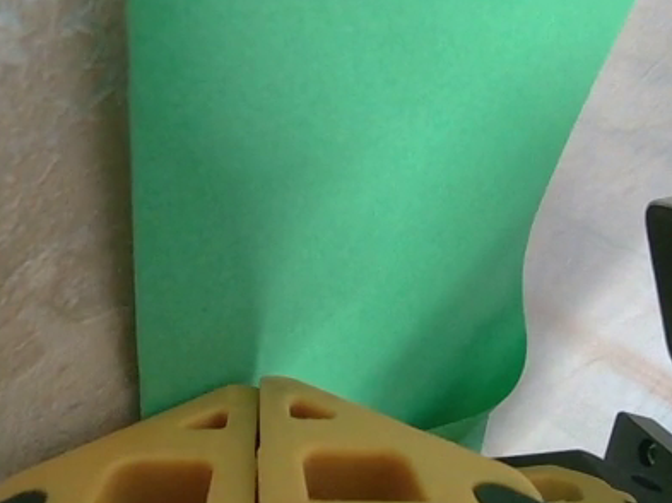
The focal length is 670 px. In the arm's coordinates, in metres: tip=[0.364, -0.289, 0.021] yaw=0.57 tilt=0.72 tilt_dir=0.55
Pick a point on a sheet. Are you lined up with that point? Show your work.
Sheet: at (358, 136)
Going straight down, the gripper lands at: (236, 393)
Offset right in the picture ≈ 0.016 m
Offset up in the picture ≈ 0.037 m
Picture right, in the arm's axes = (cos(yaw), sin(yaw)) = (cos(0.57), sin(0.57)) = (0.842, 0.540)
Picture up, in the arm's axes = (-sin(yaw), cos(yaw)) = (-0.540, 0.842)
Move = offset right · picture right + offset up · picture up = 0.016 · (0.842, 0.540) + 0.037 · (-0.540, 0.842) = (-0.007, 0.040) m
Target = tip + move = (0.364, -0.289) + (-0.007, 0.040) = (0.357, -0.249) m
Distance to move = √((-0.007)² + 0.040²) = 0.041 m
Lined up (within 0.02 m)? 0.041 ≥ 0.02, so no
